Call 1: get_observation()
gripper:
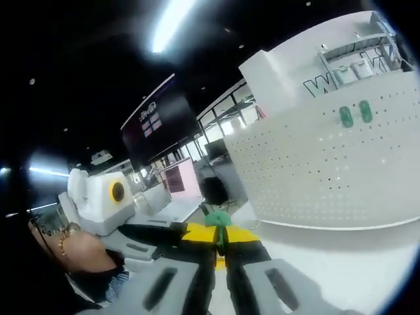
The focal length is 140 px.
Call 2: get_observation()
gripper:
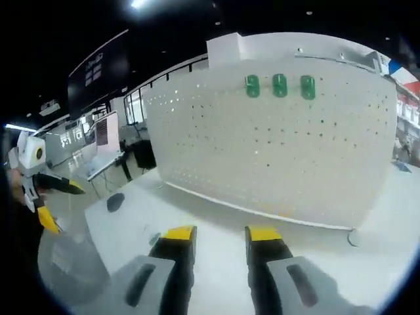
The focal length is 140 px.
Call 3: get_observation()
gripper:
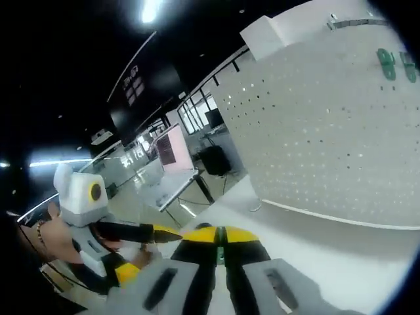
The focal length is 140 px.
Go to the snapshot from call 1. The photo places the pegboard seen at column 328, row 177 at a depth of 25.8 centimetres.
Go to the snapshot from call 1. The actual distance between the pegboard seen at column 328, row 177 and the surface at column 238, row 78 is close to 382.8 centimetres.
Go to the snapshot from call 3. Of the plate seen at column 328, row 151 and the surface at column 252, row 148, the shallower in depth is the plate seen at column 328, row 151.
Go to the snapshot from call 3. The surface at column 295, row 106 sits 19.8 centimetres from the camera.
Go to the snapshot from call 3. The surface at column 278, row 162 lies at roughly 29.8 centimetres from the camera.
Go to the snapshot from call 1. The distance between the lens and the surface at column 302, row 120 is 26.5 centimetres.
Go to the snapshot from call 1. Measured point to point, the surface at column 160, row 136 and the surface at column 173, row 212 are 42.9 centimetres apart.
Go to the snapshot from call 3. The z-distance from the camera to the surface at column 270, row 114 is 25.0 centimetres.
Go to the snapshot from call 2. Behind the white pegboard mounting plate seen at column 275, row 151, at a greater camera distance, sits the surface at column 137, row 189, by 24.9 centimetres.
